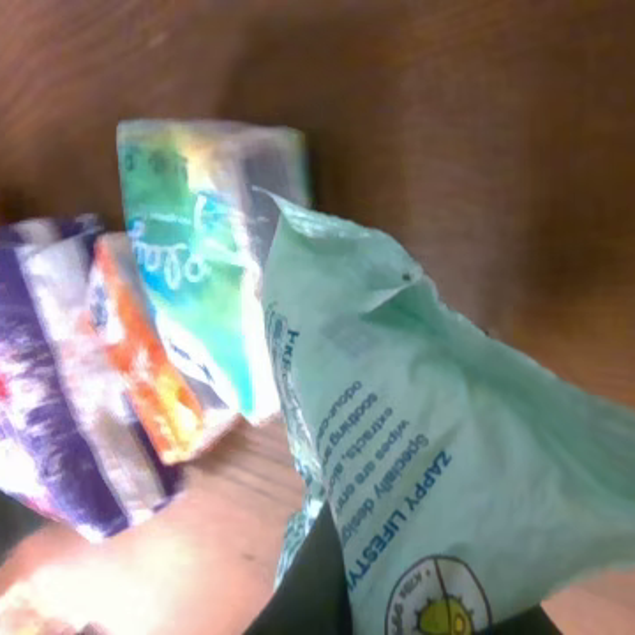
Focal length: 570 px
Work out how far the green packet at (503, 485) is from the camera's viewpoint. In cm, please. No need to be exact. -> 7 cm.
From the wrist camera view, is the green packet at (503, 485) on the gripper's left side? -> Nope.
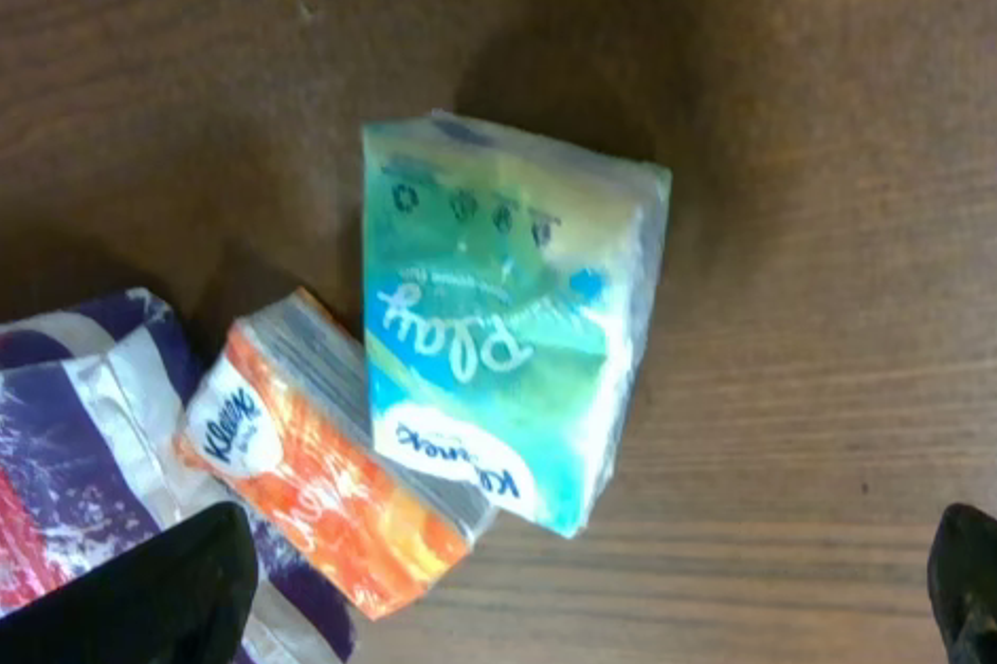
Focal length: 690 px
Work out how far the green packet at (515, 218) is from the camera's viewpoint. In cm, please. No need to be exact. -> 11 cm.
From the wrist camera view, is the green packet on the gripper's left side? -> Yep.
